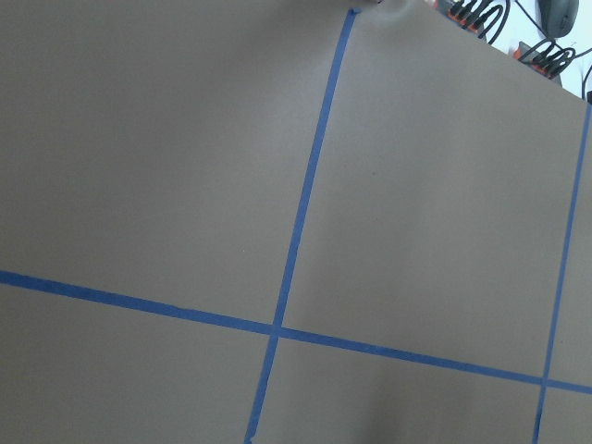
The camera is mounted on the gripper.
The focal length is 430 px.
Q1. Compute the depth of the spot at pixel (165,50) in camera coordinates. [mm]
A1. Around 392 millimeters.

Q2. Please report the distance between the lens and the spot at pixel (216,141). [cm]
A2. Looks like 40.8 centimeters.

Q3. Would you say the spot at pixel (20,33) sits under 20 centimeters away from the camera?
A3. no

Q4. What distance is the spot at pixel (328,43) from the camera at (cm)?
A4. Close to 45.8 centimeters.

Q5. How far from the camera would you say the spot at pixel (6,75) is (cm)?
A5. That's 34.2 centimeters.

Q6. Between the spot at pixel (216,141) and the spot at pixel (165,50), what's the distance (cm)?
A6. About 9.3 centimeters, straight-line.

